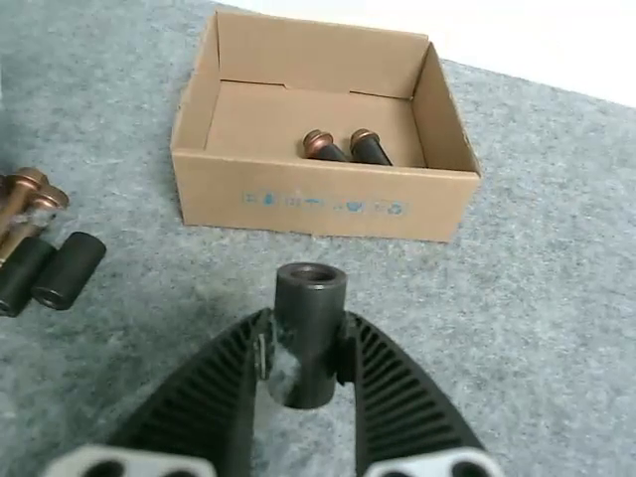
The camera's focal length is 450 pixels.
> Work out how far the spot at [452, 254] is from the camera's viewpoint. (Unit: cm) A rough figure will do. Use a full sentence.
Looking through the camera, the spot at [452, 254] is about 25 cm away.
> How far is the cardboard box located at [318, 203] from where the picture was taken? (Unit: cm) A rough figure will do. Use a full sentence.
From the viewpoint of this photo, the cardboard box located at [318, 203] is 23 cm away.
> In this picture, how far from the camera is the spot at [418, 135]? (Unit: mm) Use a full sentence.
The spot at [418, 135] lies at roughly 321 mm from the camera.
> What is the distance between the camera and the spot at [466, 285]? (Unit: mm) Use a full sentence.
The spot at [466, 285] has a depth from the camera of 240 mm.
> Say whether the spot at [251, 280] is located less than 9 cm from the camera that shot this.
no
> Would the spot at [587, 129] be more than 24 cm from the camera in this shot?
yes
